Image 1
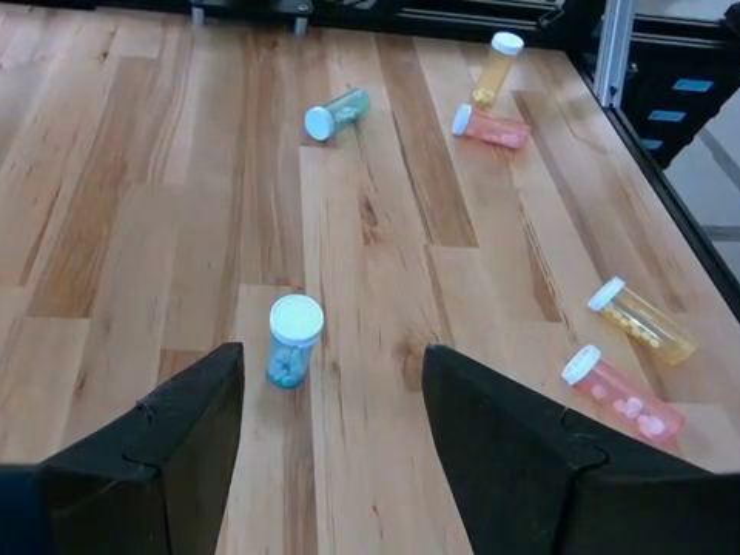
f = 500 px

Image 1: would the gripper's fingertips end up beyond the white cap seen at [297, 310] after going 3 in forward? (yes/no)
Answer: No
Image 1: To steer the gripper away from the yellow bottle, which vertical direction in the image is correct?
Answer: Down
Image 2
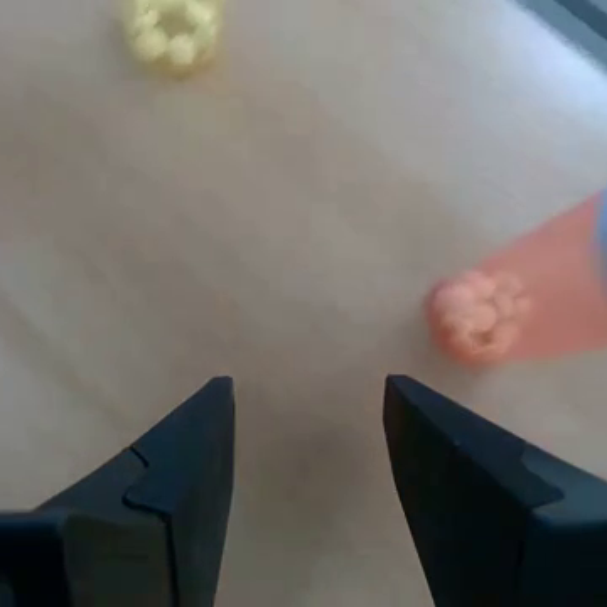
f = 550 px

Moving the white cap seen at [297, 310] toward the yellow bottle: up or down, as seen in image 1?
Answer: Up
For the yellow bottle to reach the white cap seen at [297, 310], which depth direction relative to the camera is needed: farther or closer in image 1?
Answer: Closer
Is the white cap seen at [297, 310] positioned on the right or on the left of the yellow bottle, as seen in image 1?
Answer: Left
